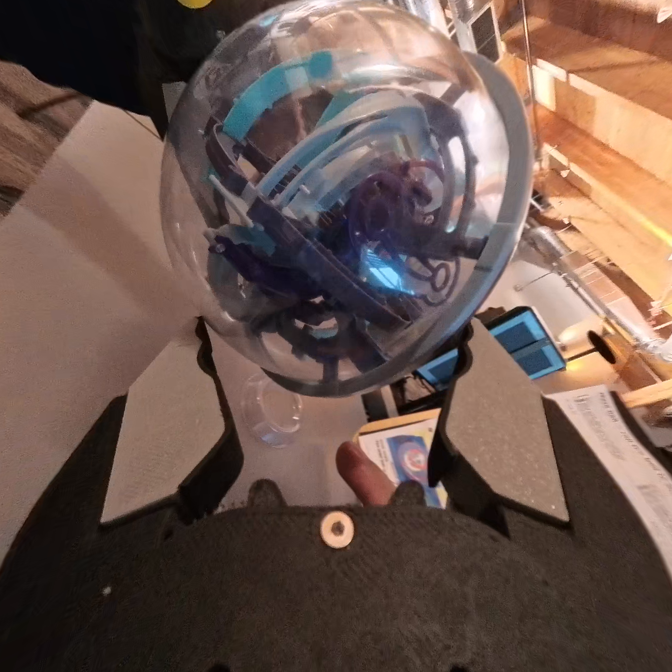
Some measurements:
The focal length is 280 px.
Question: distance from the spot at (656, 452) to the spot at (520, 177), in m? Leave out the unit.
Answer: 0.604

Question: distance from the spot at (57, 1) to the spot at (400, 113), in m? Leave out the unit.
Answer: 0.311

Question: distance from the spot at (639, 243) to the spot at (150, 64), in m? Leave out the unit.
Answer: 6.208

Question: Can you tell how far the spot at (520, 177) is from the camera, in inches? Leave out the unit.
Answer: 3.4

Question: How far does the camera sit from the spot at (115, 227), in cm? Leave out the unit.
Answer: 34.7

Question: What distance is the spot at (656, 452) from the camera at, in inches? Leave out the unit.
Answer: 17.1

